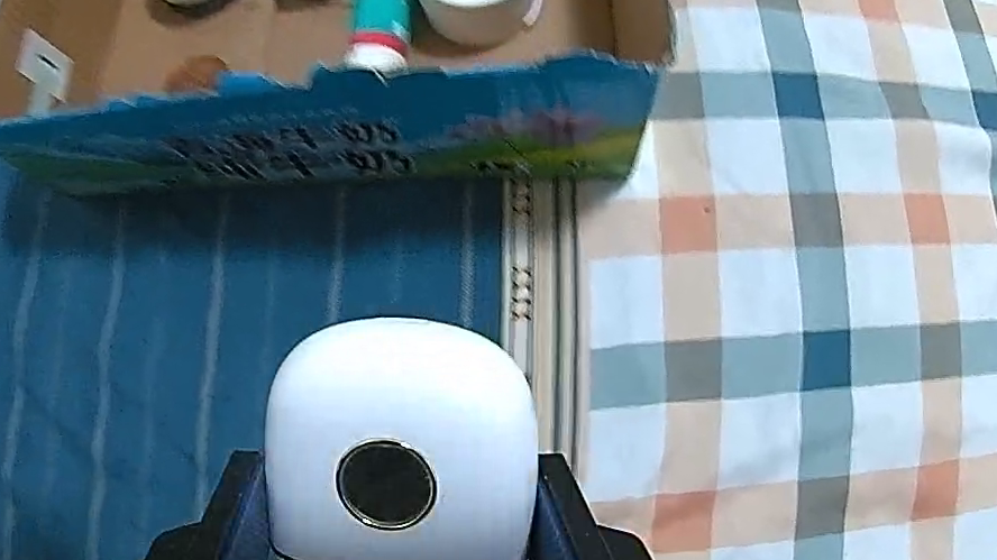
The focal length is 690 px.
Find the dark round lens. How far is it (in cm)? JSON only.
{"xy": [398, 486], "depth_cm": 9.8}
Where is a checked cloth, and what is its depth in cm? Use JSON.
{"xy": [829, 203], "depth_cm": 29.9}
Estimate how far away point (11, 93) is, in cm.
32.0
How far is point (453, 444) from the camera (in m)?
0.10
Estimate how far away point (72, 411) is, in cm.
35.0
